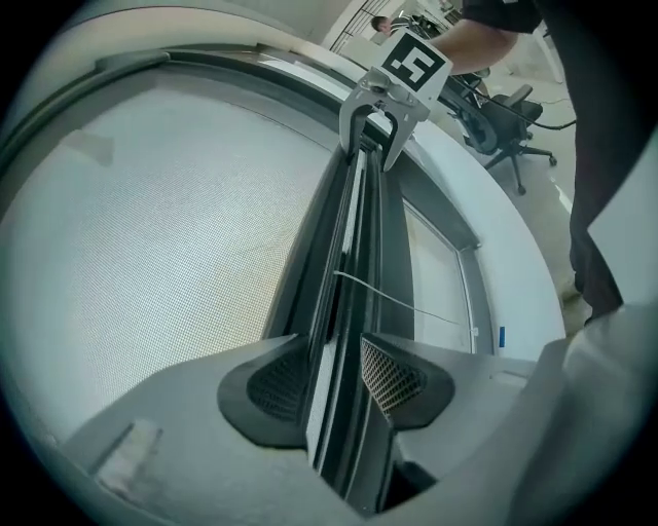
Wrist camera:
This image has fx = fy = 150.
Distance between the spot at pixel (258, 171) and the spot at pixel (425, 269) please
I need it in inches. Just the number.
19.4

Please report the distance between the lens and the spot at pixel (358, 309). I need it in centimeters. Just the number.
15.4

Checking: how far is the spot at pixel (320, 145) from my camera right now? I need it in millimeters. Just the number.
374

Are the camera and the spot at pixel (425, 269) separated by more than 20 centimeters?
yep

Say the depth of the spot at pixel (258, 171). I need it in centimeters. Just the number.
24.0

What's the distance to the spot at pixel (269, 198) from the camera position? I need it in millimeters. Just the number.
231

